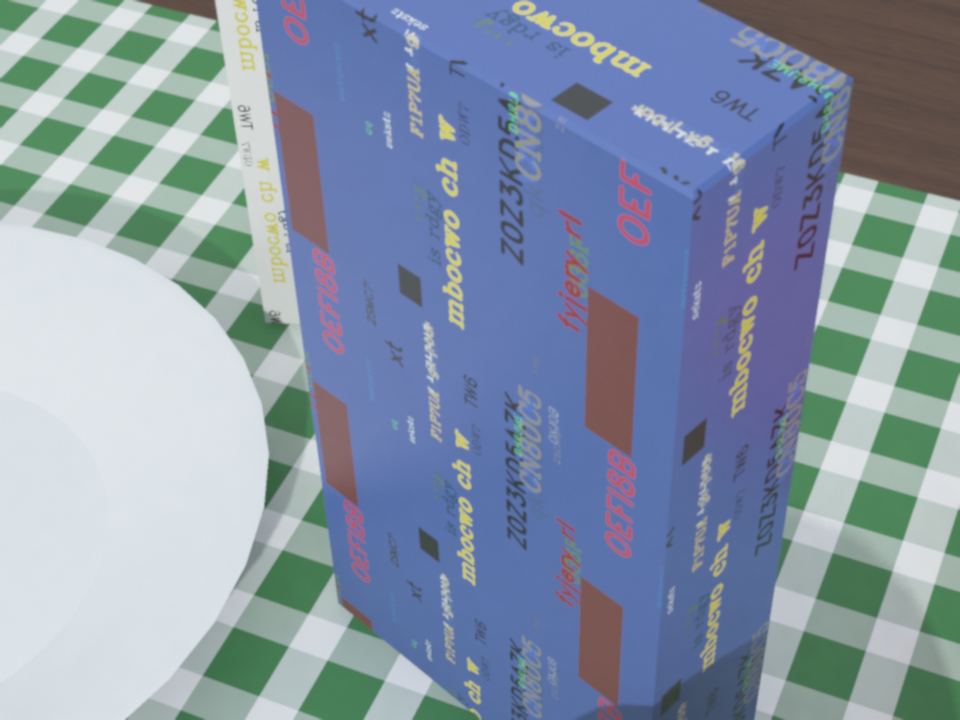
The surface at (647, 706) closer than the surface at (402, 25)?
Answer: No.
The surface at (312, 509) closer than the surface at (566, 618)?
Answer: No.
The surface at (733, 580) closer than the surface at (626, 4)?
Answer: No.
